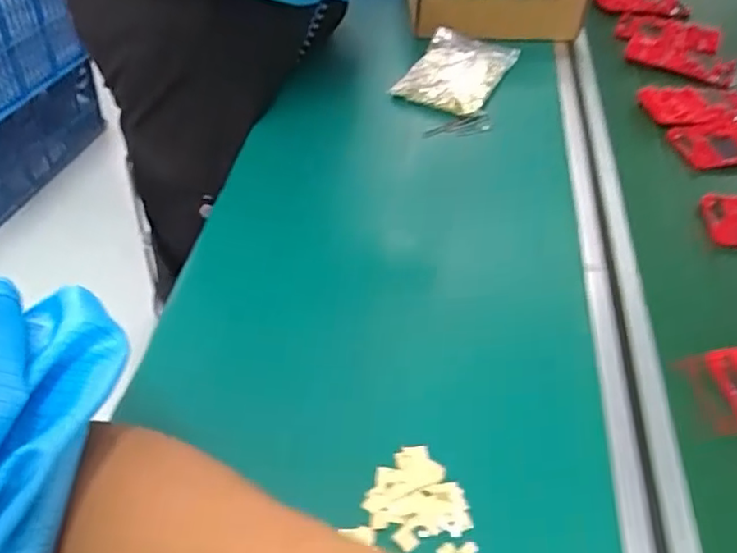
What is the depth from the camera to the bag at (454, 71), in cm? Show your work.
Opposite edges: (390, 93), (519, 50)
Real span parallel to the image plane ≈ 15.0 cm
Apparent span = √((519 - 390)² + (93 - 50)²) = 136 px
Focal length ≈ 630 px
Distance from the camera = focal length × real span / apparent span = 630 × 15.0 / 136 = 69.5 cm
